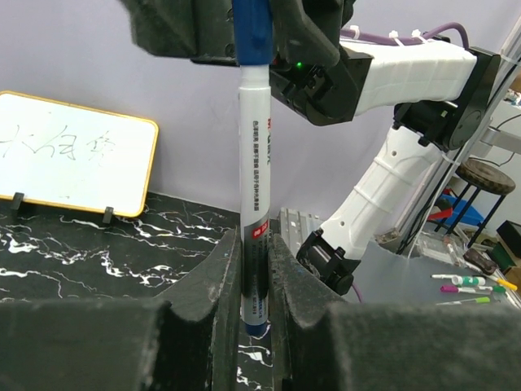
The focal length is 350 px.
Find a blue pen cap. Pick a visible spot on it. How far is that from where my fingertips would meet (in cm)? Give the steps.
Where the fingertips would meet: pixel (255, 243), depth: about 14.9 cm
Blue pen cap: pixel (252, 33), depth: about 9.9 cm
Forward = object depth - fingertip depth = 9.9 - 14.9 = -5.0 cm
Right of the fingertips: about 0.0 cm
Down from the fingertips: about -6.6 cm
Distance = sqrt(forward^2 + right^2 + down^2) = sqrt((-5.0)^2 + 0.0^2 + (-6.6)^2) = 8.3 cm
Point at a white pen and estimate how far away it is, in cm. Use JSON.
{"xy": [254, 187], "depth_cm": 11.8}
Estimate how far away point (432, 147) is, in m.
0.448
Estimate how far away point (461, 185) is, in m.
2.095
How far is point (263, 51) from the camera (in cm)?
10.2
